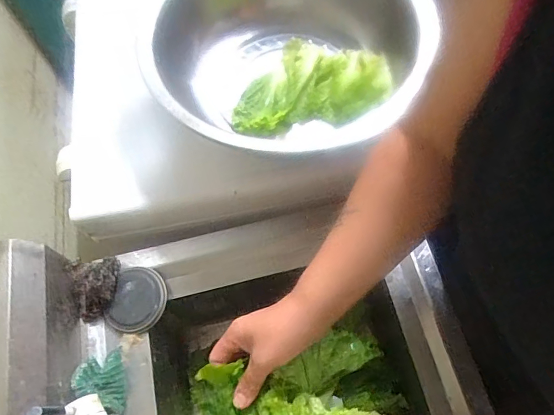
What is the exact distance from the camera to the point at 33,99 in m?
0.910

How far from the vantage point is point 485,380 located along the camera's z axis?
0.508m

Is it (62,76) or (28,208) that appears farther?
(62,76)

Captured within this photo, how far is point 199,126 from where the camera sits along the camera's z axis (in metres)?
0.491

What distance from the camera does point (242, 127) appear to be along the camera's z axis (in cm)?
60.4

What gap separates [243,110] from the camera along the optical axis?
23.89 inches

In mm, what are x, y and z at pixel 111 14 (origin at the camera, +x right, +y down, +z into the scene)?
(-310, -361, 847)

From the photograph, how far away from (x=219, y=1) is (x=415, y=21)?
0.296m

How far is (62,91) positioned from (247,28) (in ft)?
1.845

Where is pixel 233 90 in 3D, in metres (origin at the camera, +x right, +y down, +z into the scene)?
(-0.068, -0.184, 0.700)

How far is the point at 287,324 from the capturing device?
1.366ft

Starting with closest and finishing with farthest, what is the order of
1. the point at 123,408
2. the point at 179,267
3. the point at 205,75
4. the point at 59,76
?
1. the point at 123,408
2. the point at 179,267
3. the point at 205,75
4. the point at 59,76

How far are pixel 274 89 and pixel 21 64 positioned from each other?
572mm

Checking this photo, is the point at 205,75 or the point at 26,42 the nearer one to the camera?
the point at 205,75

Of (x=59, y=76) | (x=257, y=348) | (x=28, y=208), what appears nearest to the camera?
(x=257, y=348)

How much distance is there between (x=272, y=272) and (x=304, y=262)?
0.046 m

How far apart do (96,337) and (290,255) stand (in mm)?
272

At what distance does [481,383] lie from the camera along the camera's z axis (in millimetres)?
508

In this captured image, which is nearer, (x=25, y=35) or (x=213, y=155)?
(x=213, y=155)

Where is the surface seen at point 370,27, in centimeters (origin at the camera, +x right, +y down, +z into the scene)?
(14.6, -28.0, 68.2)

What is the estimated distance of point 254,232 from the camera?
619 mm

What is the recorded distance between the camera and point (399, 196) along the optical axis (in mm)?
407

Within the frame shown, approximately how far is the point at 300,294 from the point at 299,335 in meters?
0.040
